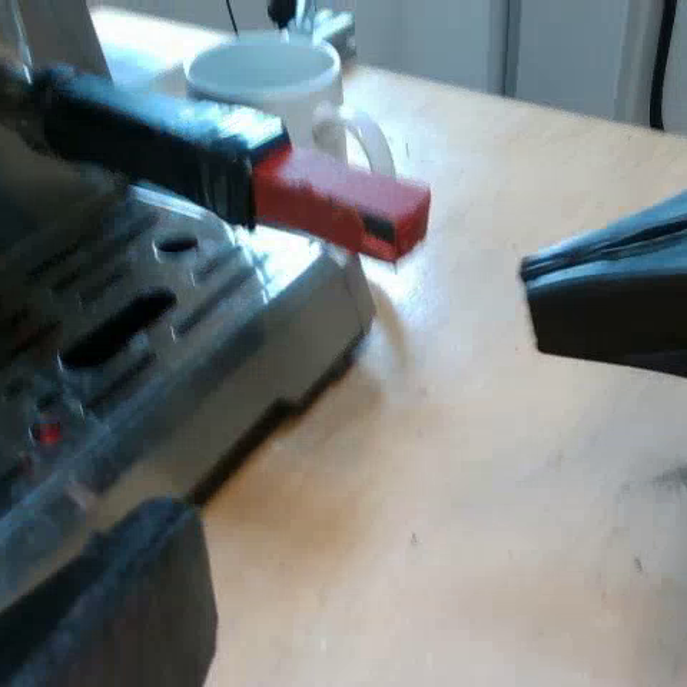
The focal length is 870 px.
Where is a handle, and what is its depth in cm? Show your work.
Location: (352, 120)
Edges: (315, 110), (391, 155)
Size in the image = √((391 − 315)² + (155 − 110)²) = 88 px
Physical size ≈ 4.5 cm
Depth = focal length × physical size / size in the image = 870 × 4.5 / 88 = 44.5 cm
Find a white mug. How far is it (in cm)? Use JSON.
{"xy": [307, 106], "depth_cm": 43.5}
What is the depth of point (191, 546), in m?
0.113
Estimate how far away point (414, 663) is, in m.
0.298
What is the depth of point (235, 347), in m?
0.341
